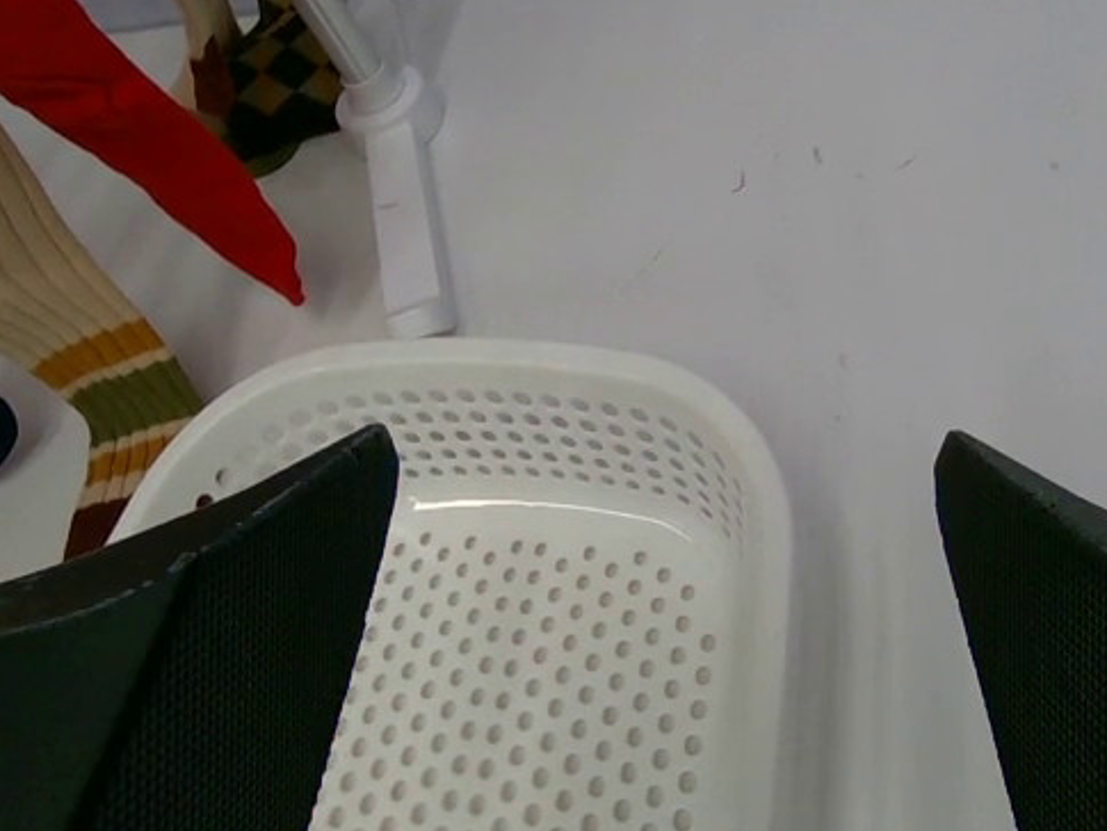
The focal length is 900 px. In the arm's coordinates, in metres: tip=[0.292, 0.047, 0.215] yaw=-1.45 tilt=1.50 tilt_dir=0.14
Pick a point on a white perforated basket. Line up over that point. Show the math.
White perforated basket: at (562, 713)
Spot straight below the gripper: (766, 653)
Error right in the image ≈ -0.086 m
Error up in the image ≈ 0.006 m (measured parallel to the ground, though from here the point appears below the landing spot)
Image right, in the arm's axes = (cos(yaw), sin(yaw)) = (cos(-1.45), sin(-1.45)) = (0.121, -0.993)
Image up, in the arm's axes = (-sin(yaw), cos(yaw)) = (0.993, 0.121)
Move = error right · image right + error up · image up = -0.086 · (0.121, -0.993) + 0.006 · (0.993, 0.121) = (-0.004, 0.086) m
Target = tip + move = (0.292, 0.047) + (-0.004, 0.086) = (0.288, 0.133) m
Length of the move = √((-0.004)² + 0.086²) = 0.086 m
Already lined up (within 0.02 m)? 0.086 ≥ 0.02, so no
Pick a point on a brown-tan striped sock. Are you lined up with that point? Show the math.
Brown-tan striped sock: at (28, 295)
Spot straight below the gripper: (766, 653)
Error right in the image ≈ -0.310 m
Error up in the image ≈ 0.166 m
Image right, in the arm's axes = (cos(yaw), sin(yaw)) = (cos(-1.45), sin(-1.45)) = (0.121, -0.993)
Image up, in the arm's axes = (-sin(yaw), cos(yaw)) = (0.993, 0.121)
Move = error right · image right + error up · image up = -0.310 · (0.121, -0.993) + 0.166 · (0.993, 0.121) = (0.127, 0.328) m
Target = tip + move = (0.292, 0.047) + (0.127, 0.328) = (0.419, 0.375) m
Length of the move = √(0.127² + 0.328²) = 0.352 m
Lined up (within 0.02 m)? 0.352 ≥ 0.02, so no
